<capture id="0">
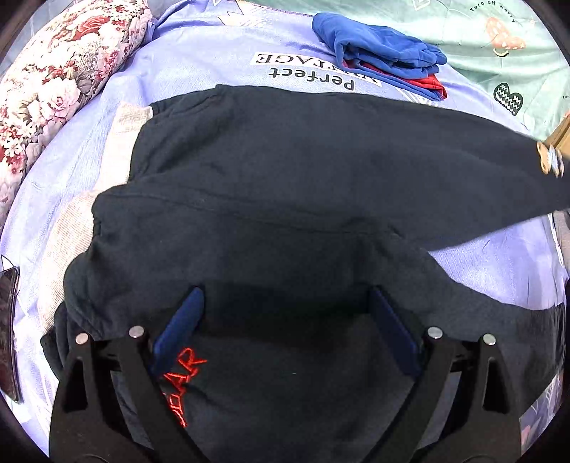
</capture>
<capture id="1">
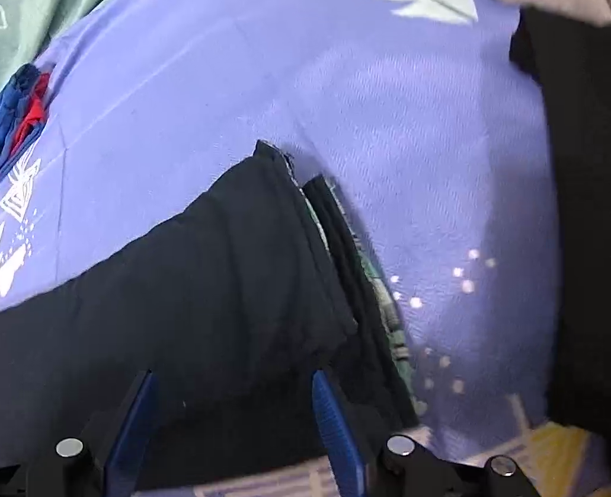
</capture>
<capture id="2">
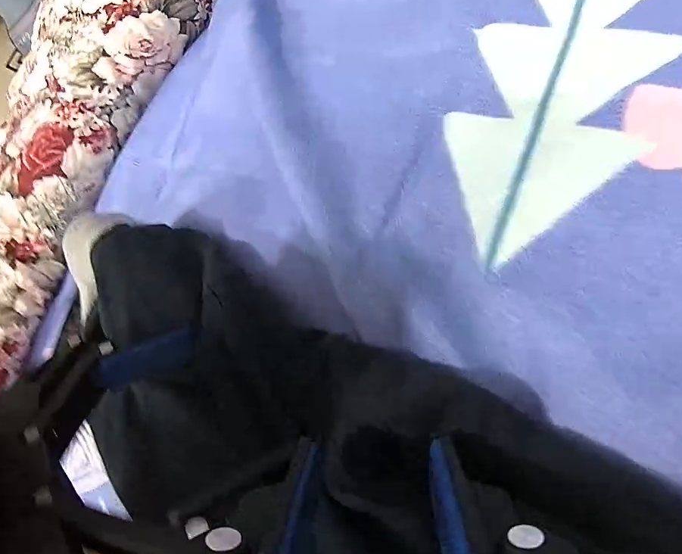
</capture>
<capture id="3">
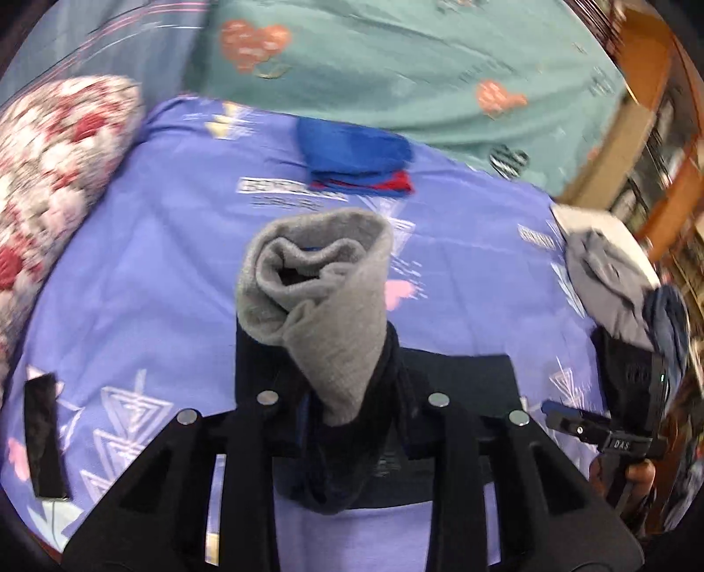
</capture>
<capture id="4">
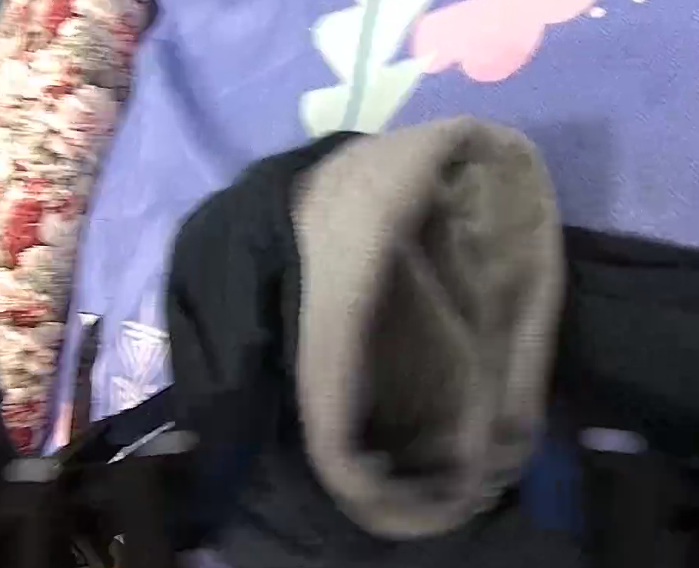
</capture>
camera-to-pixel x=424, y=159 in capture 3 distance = 550 millimeters
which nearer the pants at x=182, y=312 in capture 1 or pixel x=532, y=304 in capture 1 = pixel x=532, y=304 in capture 1
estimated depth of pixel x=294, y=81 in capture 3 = 459 millimeters
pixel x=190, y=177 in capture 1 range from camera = 249 millimeters
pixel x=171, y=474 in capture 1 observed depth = 143 millimeters
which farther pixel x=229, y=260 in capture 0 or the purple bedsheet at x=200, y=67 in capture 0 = the purple bedsheet at x=200, y=67 in capture 0
